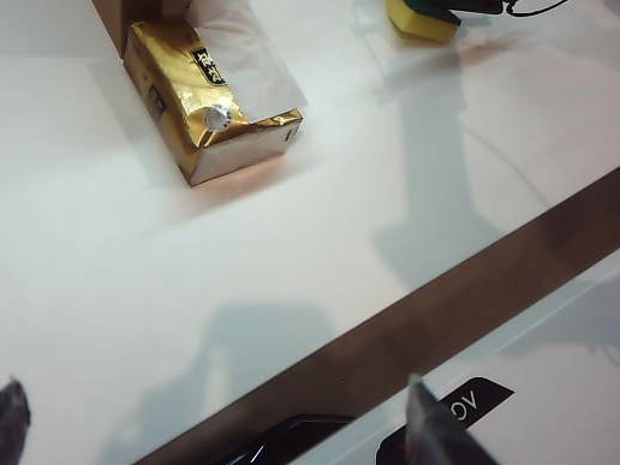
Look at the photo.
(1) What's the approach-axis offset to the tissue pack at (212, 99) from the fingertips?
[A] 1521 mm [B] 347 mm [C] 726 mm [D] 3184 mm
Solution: [B] 347 mm
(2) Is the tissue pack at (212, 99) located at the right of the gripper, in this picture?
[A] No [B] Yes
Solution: [A] No
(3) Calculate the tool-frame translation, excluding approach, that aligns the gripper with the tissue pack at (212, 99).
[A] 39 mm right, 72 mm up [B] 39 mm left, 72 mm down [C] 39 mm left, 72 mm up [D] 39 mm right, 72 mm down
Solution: [B] 39 mm left, 72 mm down
